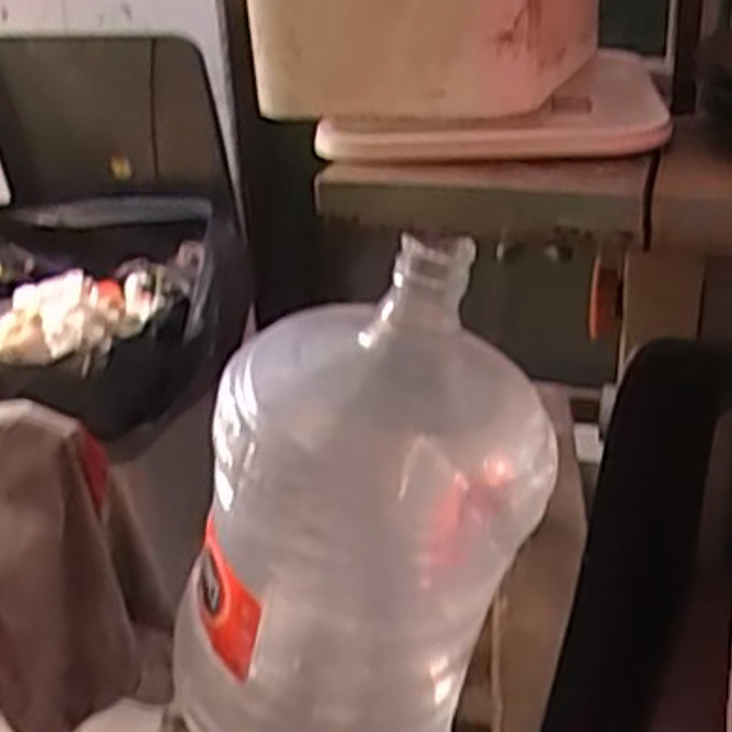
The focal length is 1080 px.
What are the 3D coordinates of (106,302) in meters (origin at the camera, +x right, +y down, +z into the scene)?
(-0.399, -0.100, 1.663)

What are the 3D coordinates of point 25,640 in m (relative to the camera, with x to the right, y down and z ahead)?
(-0.285, 0.229, 0.935)

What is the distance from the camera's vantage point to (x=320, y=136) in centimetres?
58.0

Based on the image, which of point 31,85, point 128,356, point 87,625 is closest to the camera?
point 87,625

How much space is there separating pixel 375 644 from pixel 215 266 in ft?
3.262

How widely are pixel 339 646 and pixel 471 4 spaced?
53.9 cm

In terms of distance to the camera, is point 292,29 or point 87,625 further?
point 87,625

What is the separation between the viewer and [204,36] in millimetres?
1665

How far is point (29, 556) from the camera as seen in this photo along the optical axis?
0.946m

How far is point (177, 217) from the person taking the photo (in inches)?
67.69

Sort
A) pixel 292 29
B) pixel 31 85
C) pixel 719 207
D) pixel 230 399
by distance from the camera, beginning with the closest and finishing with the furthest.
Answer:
pixel 719 207 → pixel 292 29 → pixel 230 399 → pixel 31 85

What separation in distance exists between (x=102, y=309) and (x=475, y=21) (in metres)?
1.186

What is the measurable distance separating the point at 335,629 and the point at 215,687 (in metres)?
0.128

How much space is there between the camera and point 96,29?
5.294 feet

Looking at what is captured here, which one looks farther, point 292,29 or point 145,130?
point 145,130

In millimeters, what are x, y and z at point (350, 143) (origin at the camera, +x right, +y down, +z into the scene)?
(-8, -116, 557)

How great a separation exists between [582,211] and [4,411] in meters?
0.647

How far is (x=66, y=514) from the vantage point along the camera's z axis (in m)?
0.961

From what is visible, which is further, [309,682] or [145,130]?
[145,130]

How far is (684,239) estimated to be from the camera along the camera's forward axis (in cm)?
50.5

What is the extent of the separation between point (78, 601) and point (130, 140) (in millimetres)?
916

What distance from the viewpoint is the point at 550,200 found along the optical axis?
0.501 metres

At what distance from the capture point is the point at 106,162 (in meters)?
1.726
